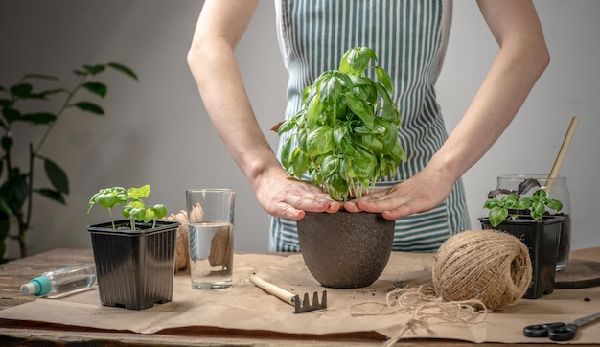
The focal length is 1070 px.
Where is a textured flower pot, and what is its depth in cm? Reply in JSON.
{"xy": [345, 246], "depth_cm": 146.0}
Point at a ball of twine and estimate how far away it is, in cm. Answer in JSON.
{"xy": [482, 268], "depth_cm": 133.1}
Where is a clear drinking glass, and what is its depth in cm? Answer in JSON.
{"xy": [211, 237], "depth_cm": 147.8}
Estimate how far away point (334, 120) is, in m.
1.42
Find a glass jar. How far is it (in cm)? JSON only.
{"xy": [553, 194], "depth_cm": 154.8}
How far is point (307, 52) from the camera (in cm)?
187.6
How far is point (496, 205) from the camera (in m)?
1.44
